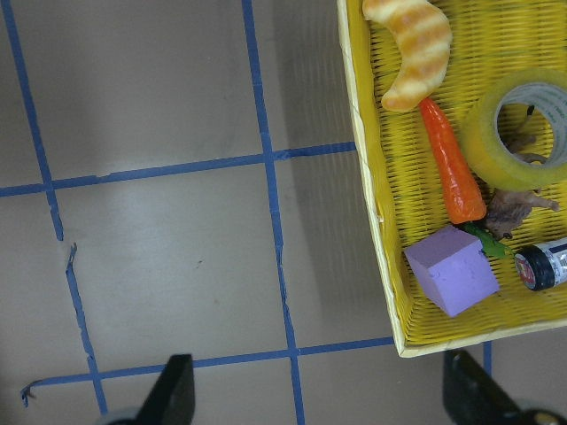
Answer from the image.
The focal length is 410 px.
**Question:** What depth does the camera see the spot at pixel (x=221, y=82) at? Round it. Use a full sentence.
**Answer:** Seen from the camera, the spot at pixel (x=221, y=82) lies at a depth of 0.43 metres.

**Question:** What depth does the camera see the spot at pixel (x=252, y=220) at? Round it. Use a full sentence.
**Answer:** Seen from the camera, the spot at pixel (x=252, y=220) lies at a depth of 0.46 metres.

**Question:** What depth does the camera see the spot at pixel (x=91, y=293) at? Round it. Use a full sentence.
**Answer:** Seen from the camera, the spot at pixel (x=91, y=293) lies at a depth of 0.48 metres.

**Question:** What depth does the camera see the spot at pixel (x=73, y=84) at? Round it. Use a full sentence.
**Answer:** Seen from the camera, the spot at pixel (x=73, y=84) lies at a depth of 0.42 metres.

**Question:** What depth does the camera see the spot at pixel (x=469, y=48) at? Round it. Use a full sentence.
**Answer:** Seen from the camera, the spot at pixel (x=469, y=48) lies at a depth of 0.42 metres.

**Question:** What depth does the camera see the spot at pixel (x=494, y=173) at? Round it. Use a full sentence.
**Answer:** Seen from the camera, the spot at pixel (x=494, y=173) lies at a depth of 0.39 metres.

